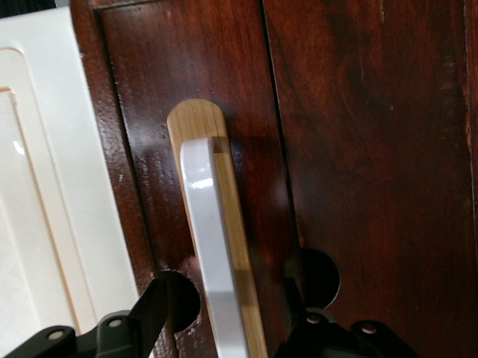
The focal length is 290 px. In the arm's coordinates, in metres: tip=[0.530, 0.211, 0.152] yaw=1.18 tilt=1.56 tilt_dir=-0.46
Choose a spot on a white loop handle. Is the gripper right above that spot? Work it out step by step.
White loop handle: at (213, 246)
Where the gripper would land: (219, 275)
Error right in the image ≈ -0.028 m
Error up in the image ≈ 0.034 m
Image right, in the arm's axes = (cos(yaw), sin(yaw)) = (cos(1.18), sin(1.18)) = (0.381, 0.925)
Image up, in the arm's axes = (-sin(yaw), cos(yaw)) = (-0.925, 0.381)
Move = error right · image right + error up · image up = -0.028 · (0.381, 0.925) + 0.034 · (-0.925, 0.381) = (-0.042, -0.013) m
New position = tip + move = (0.530, 0.211) + (-0.042, -0.013) = (0.488, 0.198) m
Distance to move = √((-0.042)² + (-0.013)²) = 0.044 m
Lined up (within 0.02 m)? 0.044 ≥ 0.02, so no
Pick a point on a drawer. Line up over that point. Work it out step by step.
Drawer: at (358, 149)
Where the gripper would land: (219, 275)
Error right in the image ≈ -0.059 m (as if seen from straight overhead; perspective puts the point's pixel right of the landing spot)
Error up in the image ≈ 0.006 m
Image right, in the arm's axes = (cos(yaw), sin(yaw)) = (cos(1.18), sin(1.18)) = (0.381, 0.925)
Image up, in the arm's axes = (-sin(yaw), cos(yaw)) = (-0.925, 0.381)
Move = error right · image right + error up · image up = -0.059 · (0.381, 0.925) + 0.006 · (-0.925, 0.381) = (-0.028, -0.052) m
New position = tip + move = (0.530, 0.211) + (-0.028, -0.052) = (0.502, 0.159) m
Distance to move = √((-0.028)² + (-0.052)²) = 0.059 m
Lined up to begin with (within 0.02 m)? 0.059 ≥ 0.02, so no
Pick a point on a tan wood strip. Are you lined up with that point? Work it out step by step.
Tan wood strip: at (196, 118)
Where the gripper would land: (219, 275)
Error right in the image ≈ -0.087 m
Error up in the image ≈ 0.009 m
Image right, in the arm's axes = (cos(yaw), sin(yaw)) = (cos(1.18), sin(1.18)) = (0.381, 0.925)
Image up, in the arm's axes = (-sin(yaw), cos(yaw)) = (-0.925, 0.381)
Move = error right · image right + error up · image up = -0.087 · (0.381, 0.925) + 0.009 · (-0.925, 0.381) = (-0.041, -0.077) m
New position = tip + move = (0.530, 0.211) + (-0.041, -0.077) = (0.489, 0.134) m
Distance to move = √((-0.041)² + (-0.077)²) = 0.087 m
Lined up (within 0.02 m)? 0.087 ≥ 0.02, so no
